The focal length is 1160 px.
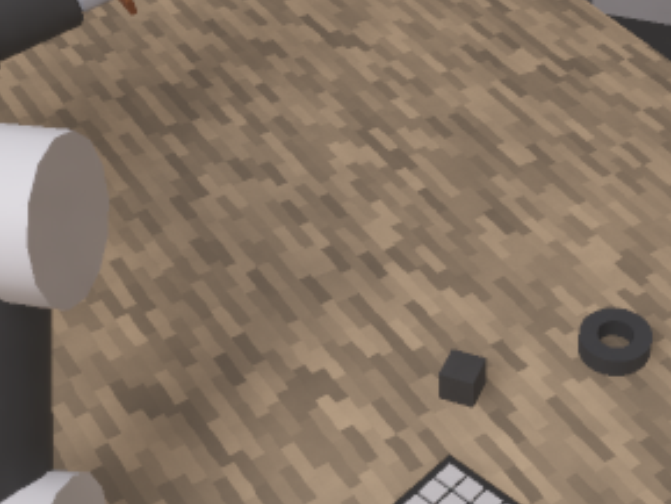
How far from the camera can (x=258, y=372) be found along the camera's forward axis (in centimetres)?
100.0

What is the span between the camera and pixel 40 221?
2.249 ft

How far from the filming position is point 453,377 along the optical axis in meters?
0.935

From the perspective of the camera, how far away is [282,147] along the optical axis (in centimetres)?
122.5

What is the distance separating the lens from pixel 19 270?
682 mm

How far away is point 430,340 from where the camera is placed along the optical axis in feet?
3.309
